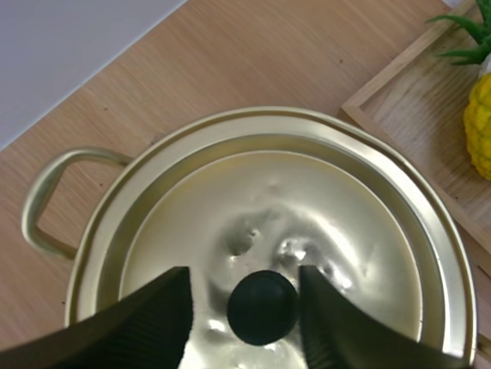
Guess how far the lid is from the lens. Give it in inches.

5.9 inches

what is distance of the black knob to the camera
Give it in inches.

4.9 inches

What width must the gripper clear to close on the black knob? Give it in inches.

1.1 inches

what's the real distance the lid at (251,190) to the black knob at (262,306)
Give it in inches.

2.0 inches

